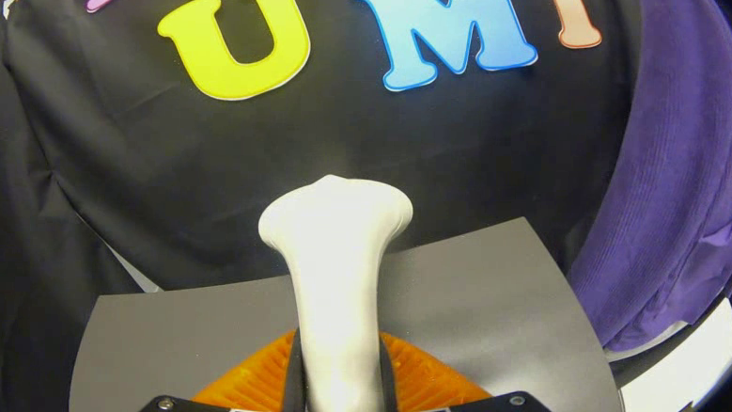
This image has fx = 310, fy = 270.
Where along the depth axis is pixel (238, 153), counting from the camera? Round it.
about 0.61 m
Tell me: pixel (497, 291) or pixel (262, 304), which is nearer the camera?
pixel (497, 291)
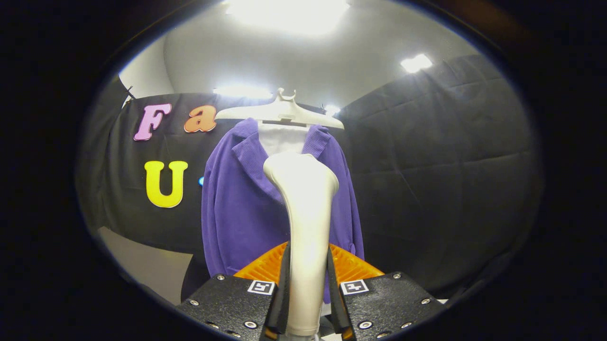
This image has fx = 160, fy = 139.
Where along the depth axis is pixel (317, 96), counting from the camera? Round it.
about 2.85 m
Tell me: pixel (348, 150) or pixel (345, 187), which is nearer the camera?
pixel (345, 187)
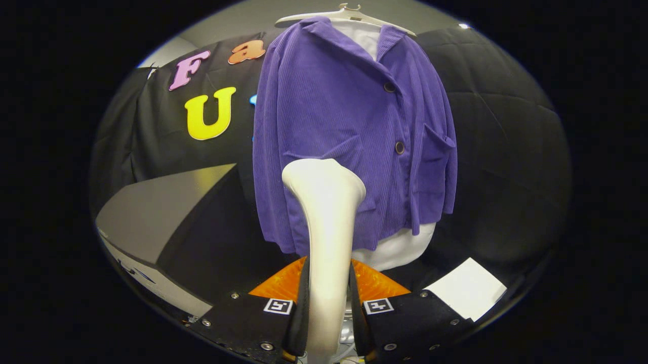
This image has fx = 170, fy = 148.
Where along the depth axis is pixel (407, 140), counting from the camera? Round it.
about 0.24 m
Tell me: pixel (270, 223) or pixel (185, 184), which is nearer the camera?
pixel (185, 184)
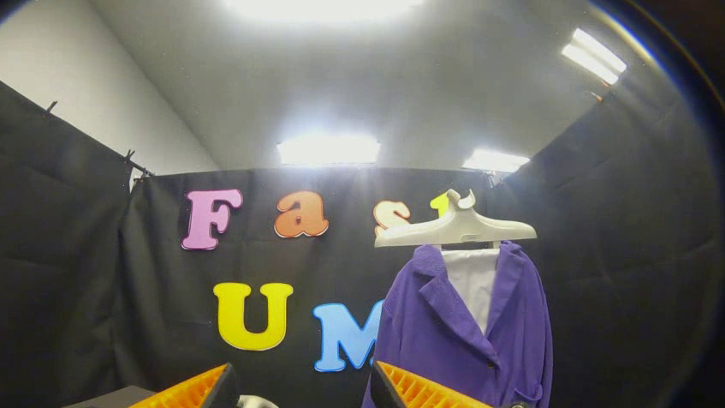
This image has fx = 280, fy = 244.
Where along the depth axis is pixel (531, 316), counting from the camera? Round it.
about 0.44 m
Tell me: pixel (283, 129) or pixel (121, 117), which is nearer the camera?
pixel (121, 117)
